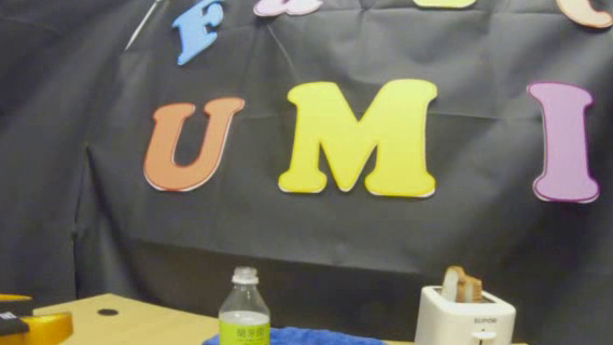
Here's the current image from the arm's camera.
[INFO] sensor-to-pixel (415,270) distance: 65.3 cm
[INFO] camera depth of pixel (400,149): 75.0 cm
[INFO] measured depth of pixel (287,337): 60.3 cm
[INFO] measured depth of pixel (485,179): 64.6 cm
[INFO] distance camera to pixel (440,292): 56.2 cm
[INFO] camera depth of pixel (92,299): 82.4 cm
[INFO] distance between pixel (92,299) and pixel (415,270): 91.4 cm
